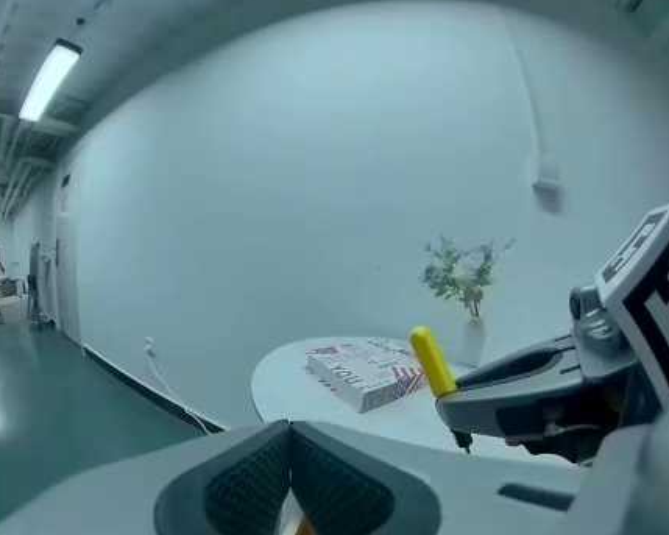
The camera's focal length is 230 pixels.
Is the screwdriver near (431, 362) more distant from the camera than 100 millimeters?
Yes.
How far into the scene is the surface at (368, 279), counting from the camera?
778 millimeters.
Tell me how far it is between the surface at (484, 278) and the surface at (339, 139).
639 millimeters.
